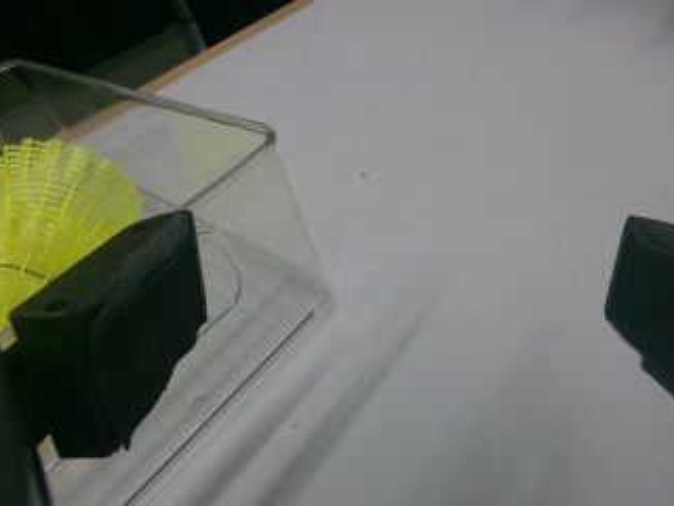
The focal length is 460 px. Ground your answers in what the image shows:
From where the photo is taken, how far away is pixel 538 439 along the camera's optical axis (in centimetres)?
13.3

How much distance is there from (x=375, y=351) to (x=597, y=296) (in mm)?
85

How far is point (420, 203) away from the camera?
0.224 m

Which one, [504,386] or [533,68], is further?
[533,68]

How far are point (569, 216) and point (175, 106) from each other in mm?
169

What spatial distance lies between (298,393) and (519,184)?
0.142m

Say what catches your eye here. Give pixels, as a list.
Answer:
- yellow net skirt (38, 224)

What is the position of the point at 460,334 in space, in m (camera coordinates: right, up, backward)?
(0.046, -0.030, -0.166)

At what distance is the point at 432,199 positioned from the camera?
22.5cm

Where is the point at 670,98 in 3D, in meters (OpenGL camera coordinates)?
(0.183, 0.085, -0.235)

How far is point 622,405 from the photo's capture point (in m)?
0.133

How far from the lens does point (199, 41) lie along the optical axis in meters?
1.812

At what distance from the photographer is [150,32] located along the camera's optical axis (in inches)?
68.71

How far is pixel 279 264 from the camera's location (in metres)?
0.163

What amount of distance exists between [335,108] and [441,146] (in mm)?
97

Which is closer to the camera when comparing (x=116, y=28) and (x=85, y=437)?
(x=85, y=437)

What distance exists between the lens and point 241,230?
0.143m

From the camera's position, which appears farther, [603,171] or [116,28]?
[116,28]
